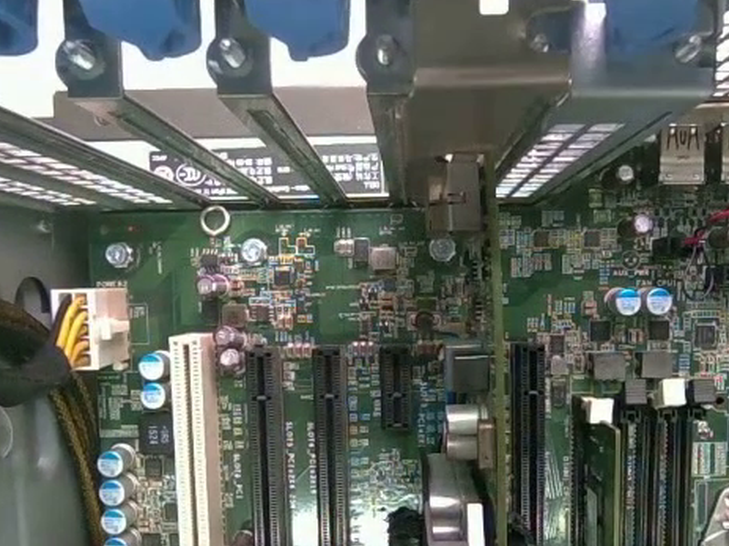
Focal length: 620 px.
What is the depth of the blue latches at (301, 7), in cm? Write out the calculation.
Physical size ≈ 1.2 cm
Edge pixels: (246, 7), (350, 7)
Size in the image = 350 − 246 = 104 px
Depth = focal length × physical size ÷ size in the image = 620 × 1.2 ÷ 104 = 7.2 cm
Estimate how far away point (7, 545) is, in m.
0.16
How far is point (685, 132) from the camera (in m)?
0.17
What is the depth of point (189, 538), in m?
0.18
